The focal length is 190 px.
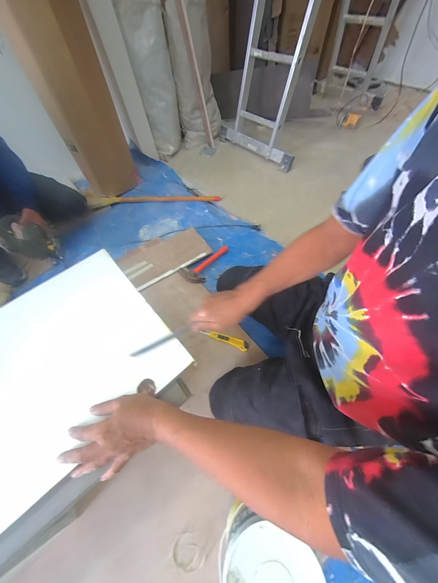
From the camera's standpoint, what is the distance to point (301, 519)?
0.580ft

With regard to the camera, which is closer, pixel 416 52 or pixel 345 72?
pixel 416 52

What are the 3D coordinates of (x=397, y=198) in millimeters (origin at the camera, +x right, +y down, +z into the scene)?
(196, -103, 213)

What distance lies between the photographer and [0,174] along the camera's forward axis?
2.564 feet

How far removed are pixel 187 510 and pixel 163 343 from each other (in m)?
0.516

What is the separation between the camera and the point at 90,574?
1.551 feet

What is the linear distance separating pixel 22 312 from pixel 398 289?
70.8 centimetres

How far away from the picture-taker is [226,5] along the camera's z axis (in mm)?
1337

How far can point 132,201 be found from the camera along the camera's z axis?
1.220 meters

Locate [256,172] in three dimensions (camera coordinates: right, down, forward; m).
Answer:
(0.248, -0.786, 1.276)

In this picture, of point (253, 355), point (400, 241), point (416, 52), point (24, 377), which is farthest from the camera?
point (416, 52)

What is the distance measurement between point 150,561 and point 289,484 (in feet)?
1.996

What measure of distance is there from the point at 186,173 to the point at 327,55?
61.70 inches

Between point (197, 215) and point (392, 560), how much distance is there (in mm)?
1182

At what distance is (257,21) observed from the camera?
1.086 metres

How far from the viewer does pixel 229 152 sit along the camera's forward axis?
1.391m

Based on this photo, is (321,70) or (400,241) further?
(321,70)

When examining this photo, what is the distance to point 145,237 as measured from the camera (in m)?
1.076

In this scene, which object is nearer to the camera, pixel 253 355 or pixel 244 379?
pixel 244 379

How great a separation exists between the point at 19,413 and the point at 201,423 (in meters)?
0.427

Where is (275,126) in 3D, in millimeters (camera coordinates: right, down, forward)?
(333, -967, 1136)

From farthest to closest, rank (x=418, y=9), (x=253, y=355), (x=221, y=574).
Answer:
(x=418, y=9) → (x=253, y=355) → (x=221, y=574)

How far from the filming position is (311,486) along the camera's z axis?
18.1cm
